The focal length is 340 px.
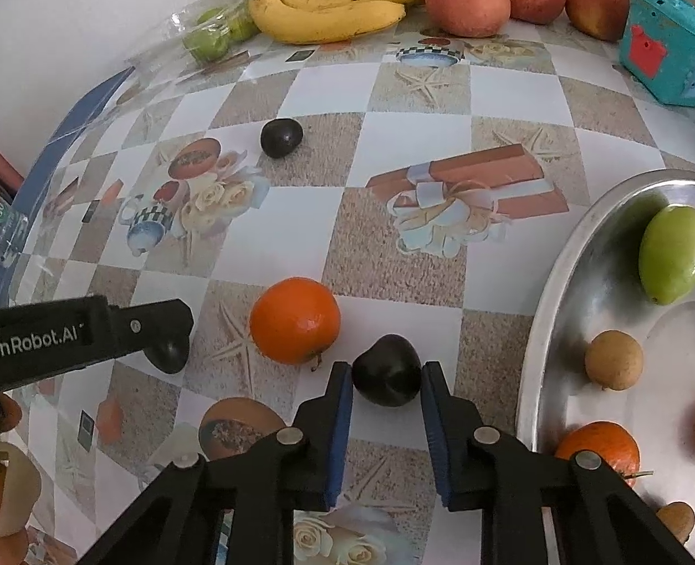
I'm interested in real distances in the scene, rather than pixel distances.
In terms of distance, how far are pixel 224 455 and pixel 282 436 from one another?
84 mm

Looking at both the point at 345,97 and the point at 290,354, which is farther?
the point at 345,97

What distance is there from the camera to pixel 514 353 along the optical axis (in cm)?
12.5

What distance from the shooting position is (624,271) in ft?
0.384

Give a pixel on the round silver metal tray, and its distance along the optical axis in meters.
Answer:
(568,285), 0.100 meters

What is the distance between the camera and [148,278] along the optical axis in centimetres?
19.4

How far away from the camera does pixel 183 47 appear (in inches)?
11.52

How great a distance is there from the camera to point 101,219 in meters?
0.241

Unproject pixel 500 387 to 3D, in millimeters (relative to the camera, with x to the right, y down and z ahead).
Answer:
(60, 42, 122)

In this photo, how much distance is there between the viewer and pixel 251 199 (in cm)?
19.3

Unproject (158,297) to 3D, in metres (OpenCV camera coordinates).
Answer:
(-0.116, 0.009, 0.185)

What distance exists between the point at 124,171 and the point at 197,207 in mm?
137

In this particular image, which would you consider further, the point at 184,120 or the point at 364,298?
the point at 184,120

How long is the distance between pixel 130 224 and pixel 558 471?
28.7 cm

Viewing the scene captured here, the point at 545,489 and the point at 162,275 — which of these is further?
the point at 162,275

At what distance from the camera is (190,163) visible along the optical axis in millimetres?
228

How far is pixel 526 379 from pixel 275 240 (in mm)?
136

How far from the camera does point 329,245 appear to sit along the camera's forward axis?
0.167m
